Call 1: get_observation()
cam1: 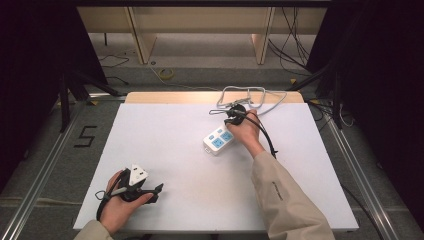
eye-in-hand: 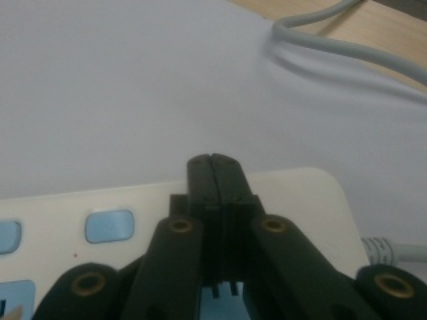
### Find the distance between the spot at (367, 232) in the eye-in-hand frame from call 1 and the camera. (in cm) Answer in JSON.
{"result_cm": 14.6}

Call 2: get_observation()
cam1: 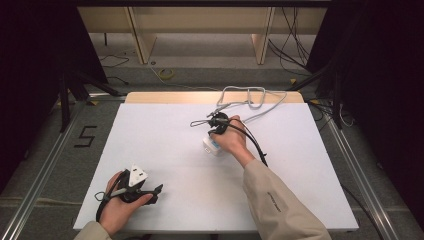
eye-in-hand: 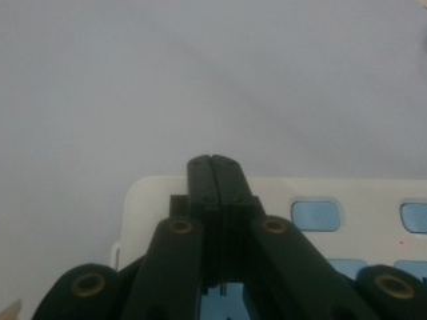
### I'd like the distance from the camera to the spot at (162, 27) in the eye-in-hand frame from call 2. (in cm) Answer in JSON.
{"result_cm": 18.4}

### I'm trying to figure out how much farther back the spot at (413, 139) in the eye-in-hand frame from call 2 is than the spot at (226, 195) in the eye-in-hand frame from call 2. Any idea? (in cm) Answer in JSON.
{"result_cm": 8.5}

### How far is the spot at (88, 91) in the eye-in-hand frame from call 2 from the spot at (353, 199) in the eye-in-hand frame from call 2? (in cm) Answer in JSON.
{"result_cm": 14.6}

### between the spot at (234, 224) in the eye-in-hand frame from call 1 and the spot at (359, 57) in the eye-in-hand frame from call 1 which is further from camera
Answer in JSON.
{"result": "spot at (359, 57) in the eye-in-hand frame from call 1"}

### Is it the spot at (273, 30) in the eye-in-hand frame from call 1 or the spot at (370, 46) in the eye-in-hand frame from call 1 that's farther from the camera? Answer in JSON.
{"result": "spot at (370, 46) in the eye-in-hand frame from call 1"}

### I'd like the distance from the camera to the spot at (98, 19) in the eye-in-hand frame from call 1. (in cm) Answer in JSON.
{"result_cm": 19.5}

